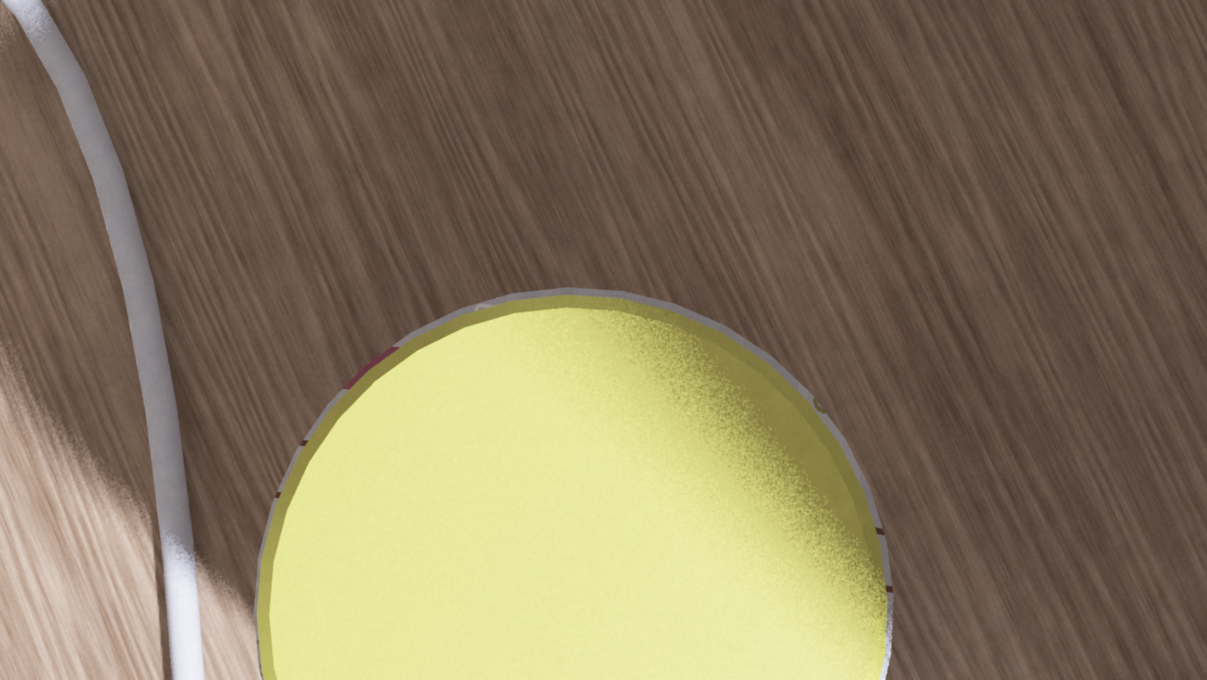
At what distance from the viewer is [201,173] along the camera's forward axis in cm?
37.5

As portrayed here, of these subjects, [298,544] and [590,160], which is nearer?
[298,544]

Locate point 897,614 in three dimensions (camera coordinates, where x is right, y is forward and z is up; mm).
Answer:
(56, 365, -53)

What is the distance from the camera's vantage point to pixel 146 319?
366 millimetres

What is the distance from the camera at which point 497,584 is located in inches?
9.75

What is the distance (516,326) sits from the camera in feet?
0.826

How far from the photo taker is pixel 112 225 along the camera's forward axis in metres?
0.368

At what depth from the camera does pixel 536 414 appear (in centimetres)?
25.0

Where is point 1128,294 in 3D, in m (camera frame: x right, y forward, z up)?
(0.102, 0.373, 0.009)

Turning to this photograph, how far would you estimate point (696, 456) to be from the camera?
0.250 m

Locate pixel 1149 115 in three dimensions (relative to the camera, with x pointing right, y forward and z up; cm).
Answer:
(10.8, 37.7, 4.4)

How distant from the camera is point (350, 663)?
0.247 m

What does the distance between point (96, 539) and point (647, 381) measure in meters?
0.158

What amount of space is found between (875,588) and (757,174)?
0.142m

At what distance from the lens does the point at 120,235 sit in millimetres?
367

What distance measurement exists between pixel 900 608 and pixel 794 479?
125mm

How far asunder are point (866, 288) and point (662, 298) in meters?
0.040

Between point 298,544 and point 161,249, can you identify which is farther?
point 161,249

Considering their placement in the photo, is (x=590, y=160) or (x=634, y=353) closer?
(x=634, y=353)

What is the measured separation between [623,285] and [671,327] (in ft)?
0.397

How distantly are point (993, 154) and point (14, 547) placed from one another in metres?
0.205
